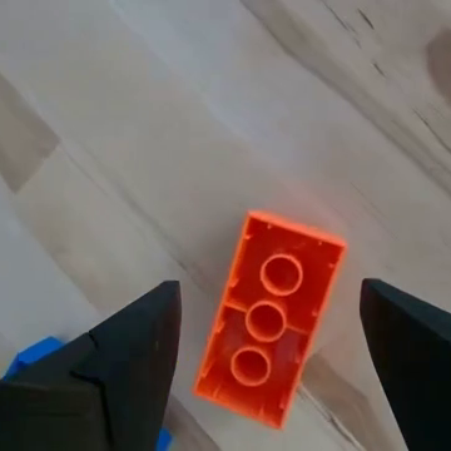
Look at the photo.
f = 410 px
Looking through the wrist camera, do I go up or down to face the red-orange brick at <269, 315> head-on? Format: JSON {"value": "down"}
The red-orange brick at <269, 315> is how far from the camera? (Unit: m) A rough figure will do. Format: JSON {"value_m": 0.13}
